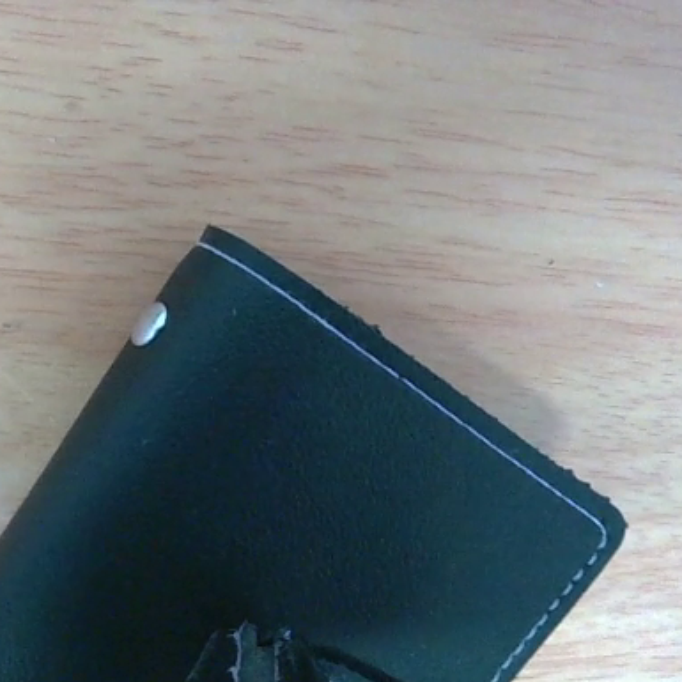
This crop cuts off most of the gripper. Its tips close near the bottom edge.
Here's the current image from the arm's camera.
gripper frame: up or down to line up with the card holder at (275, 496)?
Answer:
up
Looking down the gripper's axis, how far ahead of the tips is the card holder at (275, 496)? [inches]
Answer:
0.4 inches
